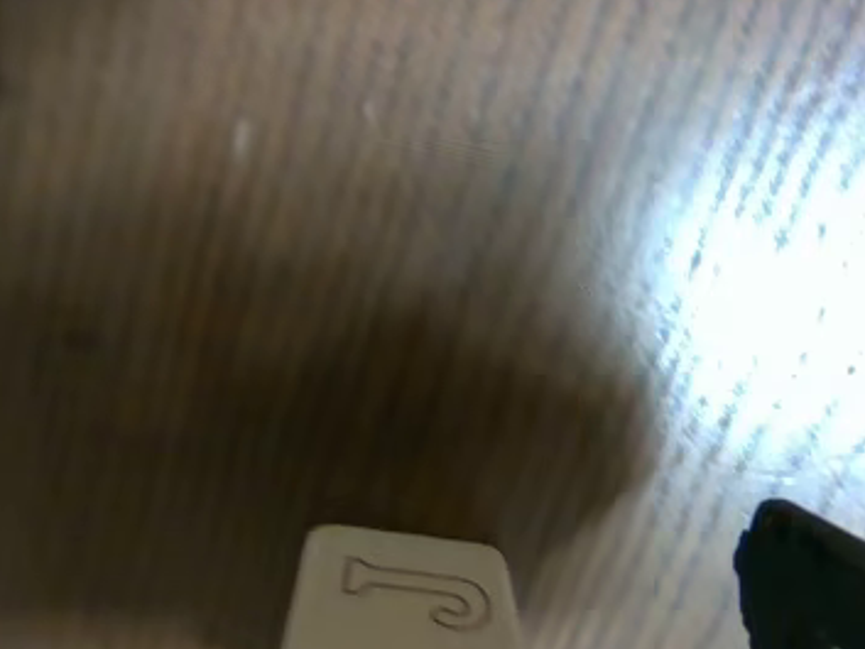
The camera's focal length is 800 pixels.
The left/right gap between the gripper fingers and the white block measures 0.8 cm right.
Along the camera's viewing axis, the white block is 10.0 cm out.
From the hand camera's perspective, the white block is offset from the gripper centerline by 1.1 cm down.
